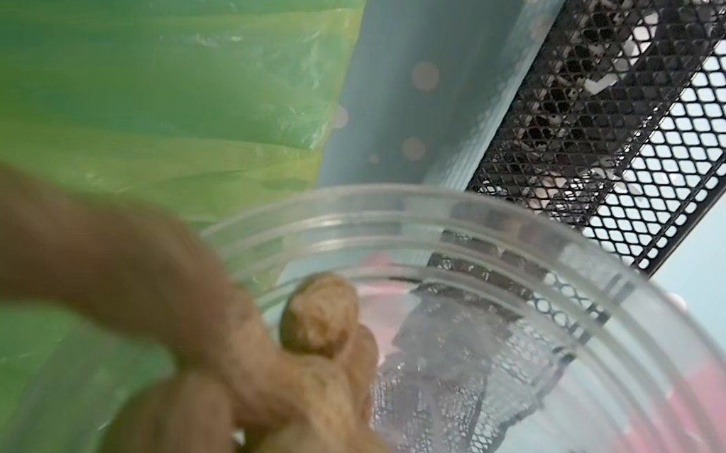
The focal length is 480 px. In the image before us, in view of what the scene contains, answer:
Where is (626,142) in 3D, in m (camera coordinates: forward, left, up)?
(0.190, -0.107, 0.032)

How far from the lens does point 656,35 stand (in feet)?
0.564

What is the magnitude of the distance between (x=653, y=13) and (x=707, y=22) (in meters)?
0.017

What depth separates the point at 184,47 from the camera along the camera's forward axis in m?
0.139

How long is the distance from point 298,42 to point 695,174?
0.511 feet

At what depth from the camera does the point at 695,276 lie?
0.408 metres

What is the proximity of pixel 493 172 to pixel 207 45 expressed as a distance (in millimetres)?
134

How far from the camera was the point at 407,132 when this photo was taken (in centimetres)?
42.0

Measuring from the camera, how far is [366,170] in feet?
1.468

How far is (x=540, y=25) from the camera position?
35.1 centimetres

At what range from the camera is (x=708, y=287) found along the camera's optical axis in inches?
16.12

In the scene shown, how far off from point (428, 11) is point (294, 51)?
0.253 m

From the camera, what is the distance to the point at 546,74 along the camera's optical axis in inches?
7.54

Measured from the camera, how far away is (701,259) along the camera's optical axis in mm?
400

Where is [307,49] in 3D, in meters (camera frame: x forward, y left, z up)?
(0.148, 0.017, 0.051)

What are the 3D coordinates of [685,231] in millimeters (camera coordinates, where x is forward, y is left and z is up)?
(187, -129, -2)

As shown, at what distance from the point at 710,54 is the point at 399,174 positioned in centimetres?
28.9
